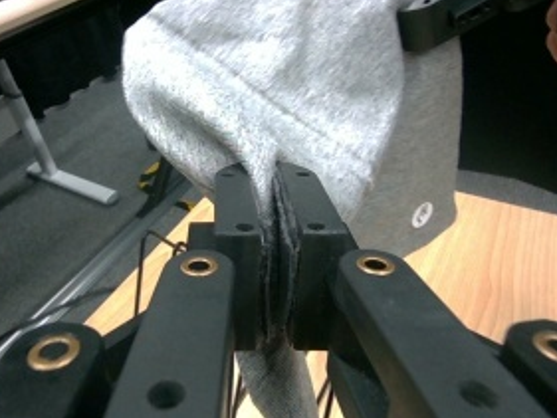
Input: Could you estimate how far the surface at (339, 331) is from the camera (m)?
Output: 0.084
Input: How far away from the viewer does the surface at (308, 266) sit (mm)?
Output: 88
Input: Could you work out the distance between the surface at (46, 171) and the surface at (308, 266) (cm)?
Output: 185.7
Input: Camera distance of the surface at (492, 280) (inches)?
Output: 18.7
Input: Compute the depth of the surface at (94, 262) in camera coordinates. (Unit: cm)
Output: 136.6
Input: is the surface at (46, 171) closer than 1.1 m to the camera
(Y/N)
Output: N
